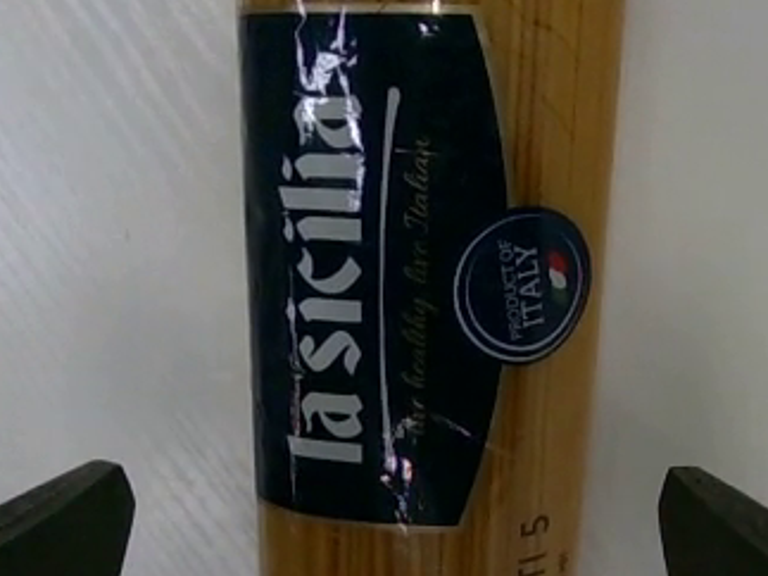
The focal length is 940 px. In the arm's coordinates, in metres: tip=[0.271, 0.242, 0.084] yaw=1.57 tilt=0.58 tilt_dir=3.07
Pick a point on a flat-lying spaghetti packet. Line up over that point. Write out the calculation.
Flat-lying spaghetti packet: at (431, 312)
Spot straight below the gripper: (392, 403)
Error right in the image ≈ 0.008 m
Error up in the image ≈ 0.019 m
Image right, in the arm's axes = (cos(yaw), sin(yaw)) = (cos(1.57), sin(1.57)) = (0.001, 1.000)
Image up, in the arm's axes = (-sin(yaw), cos(yaw)) = (-1.000, 0.001)
Move = error right × image right + error up × image up = 0.008 × (0.001, 1.000) + 0.019 × (-1.000, 0.001) = (-0.019, 0.008) m
New position = tip + move = (0.271, 0.242) + (-0.019, 0.008) = (0.252, 0.250) m
Length of the move = √((-0.019)² + 0.008²) = 0.021 m
Lined up to begin with (within 0.02 m)? 0.021 ≥ 0.02, so no
